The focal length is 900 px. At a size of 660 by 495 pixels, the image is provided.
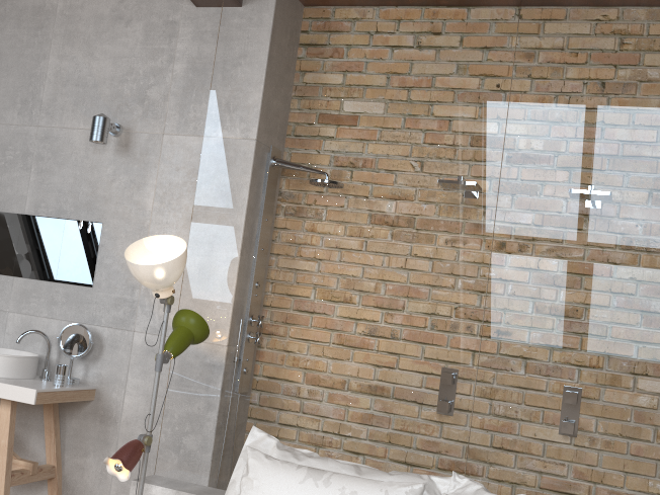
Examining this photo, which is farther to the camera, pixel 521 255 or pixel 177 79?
pixel 177 79

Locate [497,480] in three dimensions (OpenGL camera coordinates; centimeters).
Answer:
(67, -94, -368)

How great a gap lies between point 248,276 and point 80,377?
4.99ft

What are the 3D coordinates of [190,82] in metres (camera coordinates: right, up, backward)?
(-0.79, 0.94, -5.04)

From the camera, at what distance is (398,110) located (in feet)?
13.1

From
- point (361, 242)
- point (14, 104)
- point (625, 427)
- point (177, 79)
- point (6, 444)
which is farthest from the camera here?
point (14, 104)

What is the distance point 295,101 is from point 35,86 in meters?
2.06

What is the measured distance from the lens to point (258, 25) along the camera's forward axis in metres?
4.25

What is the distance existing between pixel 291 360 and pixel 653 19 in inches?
81.6

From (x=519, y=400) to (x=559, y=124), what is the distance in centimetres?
115

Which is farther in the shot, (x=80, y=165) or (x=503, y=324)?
(x=80, y=165)

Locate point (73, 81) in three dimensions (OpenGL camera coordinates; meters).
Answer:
(-1.54, 0.99, -5.29)

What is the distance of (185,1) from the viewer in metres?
5.11

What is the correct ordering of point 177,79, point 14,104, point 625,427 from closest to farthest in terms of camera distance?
point 625,427 < point 177,79 < point 14,104

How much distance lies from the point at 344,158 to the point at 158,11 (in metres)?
1.83

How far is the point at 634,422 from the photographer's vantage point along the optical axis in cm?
355

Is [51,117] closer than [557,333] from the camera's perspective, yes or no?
No

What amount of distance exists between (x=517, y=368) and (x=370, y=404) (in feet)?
2.08

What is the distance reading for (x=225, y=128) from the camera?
4.24 m

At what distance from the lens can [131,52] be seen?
519cm

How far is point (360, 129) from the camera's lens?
403cm

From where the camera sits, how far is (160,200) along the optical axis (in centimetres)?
501

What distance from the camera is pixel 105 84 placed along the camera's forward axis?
5215 millimetres
